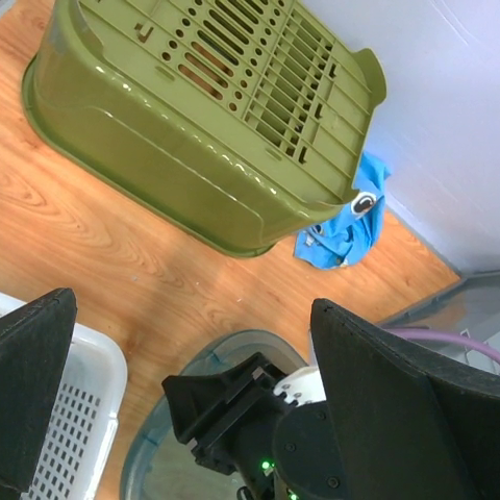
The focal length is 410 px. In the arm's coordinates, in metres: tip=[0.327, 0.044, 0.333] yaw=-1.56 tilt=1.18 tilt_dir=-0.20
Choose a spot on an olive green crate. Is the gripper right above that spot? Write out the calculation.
Olive green crate: at (197, 114)
Where the gripper would land: (55, 338)
Error right in the picture ≈ 0.081 m
Error up in the picture ≈ 0.199 m
Picture right, in the arm's axes = (cos(yaw), sin(yaw)) = (cos(-1.56), sin(-1.56)) = (0.011, -1.000)
Picture up, in the arm's axes = (-sin(yaw), cos(yaw)) = (1.000, 0.011)
Move = error right × picture right + error up × picture up = 0.081 × (0.011, -1.000) + 0.199 × (1.000, 0.011) = (0.200, -0.079) m
New position = tip + move = (0.327, 0.044) + (0.200, -0.079) = (0.527, -0.035) m
Length of the move = √(0.200² + (-0.079)²) = 0.215 m
Lined up (within 0.02 m)? 0.215 ≥ 0.02, so no
